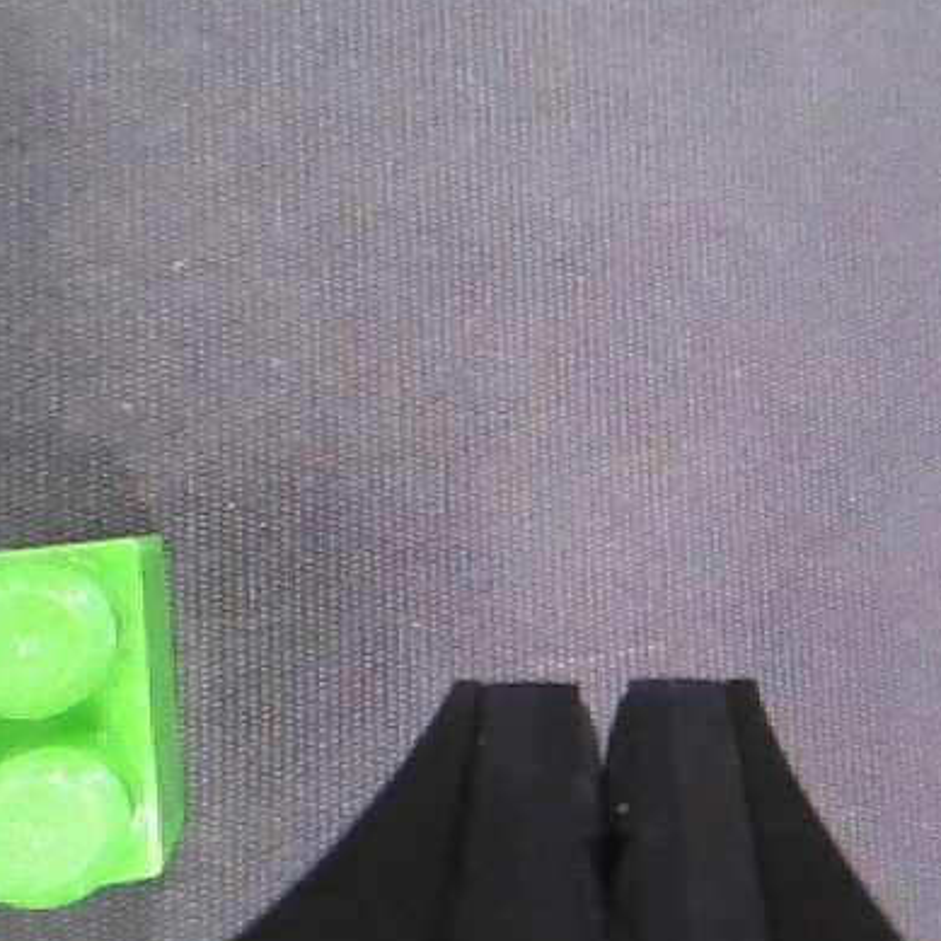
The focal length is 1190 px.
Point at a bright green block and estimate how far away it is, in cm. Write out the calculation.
Pixel: (59, 632)
Edge pixels: (54, 546), (77, 899)
Size in the image = sqrt((77 - 54)^2 + (899 - 546)^2) = 354 px
Actual size ≈ 5.9 cm
Depth = focal length * actual size / size in the image = 1190 * 5.9 / 354 = 19.8 cm
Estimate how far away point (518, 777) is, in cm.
9.2
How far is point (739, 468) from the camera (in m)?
0.271
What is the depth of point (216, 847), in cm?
24.2
